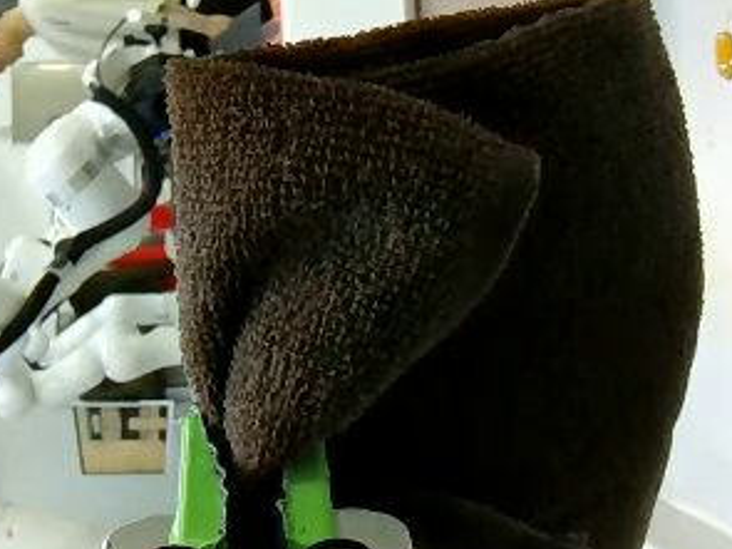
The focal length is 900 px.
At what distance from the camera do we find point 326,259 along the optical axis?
11.6cm

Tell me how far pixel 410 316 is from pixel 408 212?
13 millimetres

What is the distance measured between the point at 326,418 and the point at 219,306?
21 mm

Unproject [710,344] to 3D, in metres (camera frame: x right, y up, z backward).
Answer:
(0.146, -0.031, -0.364)

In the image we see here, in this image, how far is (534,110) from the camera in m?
0.129

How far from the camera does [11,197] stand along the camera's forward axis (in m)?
5.705

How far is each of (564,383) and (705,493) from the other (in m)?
0.262

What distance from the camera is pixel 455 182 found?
11.2 centimetres

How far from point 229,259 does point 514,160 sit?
0.130 feet

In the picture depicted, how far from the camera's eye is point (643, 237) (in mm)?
141

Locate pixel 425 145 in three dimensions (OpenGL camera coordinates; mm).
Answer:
(8, 16, -112)

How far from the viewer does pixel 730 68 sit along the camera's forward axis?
13.31 inches

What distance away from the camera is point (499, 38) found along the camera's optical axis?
0.125 m

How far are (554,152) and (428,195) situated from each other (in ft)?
0.096

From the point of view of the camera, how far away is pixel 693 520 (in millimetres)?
359

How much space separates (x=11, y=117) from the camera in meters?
5.710

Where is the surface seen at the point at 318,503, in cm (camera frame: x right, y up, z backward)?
(-0.6, -3.0, -11.5)
